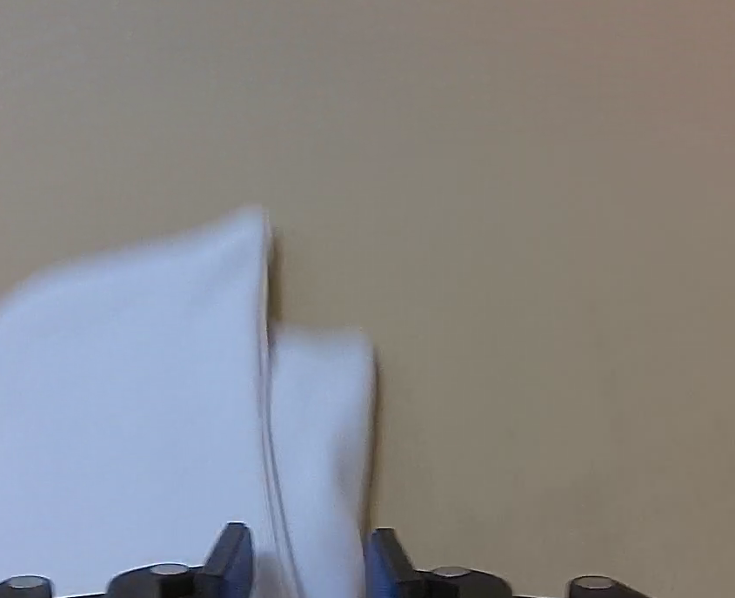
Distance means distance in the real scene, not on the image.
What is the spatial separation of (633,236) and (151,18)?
44.7 centimetres

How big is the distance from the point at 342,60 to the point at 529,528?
31.4 centimetres

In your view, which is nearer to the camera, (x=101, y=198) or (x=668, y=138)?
(x=668, y=138)

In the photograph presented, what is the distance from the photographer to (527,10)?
16.46 inches

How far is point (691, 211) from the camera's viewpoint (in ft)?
0.94

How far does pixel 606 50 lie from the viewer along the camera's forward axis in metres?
0.38

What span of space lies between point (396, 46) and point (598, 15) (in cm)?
14.4

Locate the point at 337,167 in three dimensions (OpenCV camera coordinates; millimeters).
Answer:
(-15, -70, 343)

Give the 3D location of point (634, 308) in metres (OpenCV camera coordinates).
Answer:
(0.113, 0.001, 0.260)

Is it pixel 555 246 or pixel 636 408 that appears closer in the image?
pixel 636 408

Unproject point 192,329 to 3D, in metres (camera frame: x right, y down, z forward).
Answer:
(-0.066, 0.011, 0.242)

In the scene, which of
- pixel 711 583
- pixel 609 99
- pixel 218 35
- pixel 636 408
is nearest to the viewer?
pixel 711 583

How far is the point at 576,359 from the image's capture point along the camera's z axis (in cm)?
25.0

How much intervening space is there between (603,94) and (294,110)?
0.598 ft

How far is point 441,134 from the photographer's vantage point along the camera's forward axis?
1.133ft

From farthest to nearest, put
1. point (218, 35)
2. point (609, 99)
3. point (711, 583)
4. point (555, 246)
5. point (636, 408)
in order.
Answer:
1. point (218, 35)
2. point (609, 99)
3. point (555, 246)
4. point (636, 408)
5. point (711, 583)

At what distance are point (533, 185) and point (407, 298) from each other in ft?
0.30

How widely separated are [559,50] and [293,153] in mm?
182

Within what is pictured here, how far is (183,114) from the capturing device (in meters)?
0.41

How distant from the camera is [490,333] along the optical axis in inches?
10.39

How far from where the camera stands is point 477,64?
38.2cm

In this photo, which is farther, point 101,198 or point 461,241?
point 101,198

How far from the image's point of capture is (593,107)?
343 mm
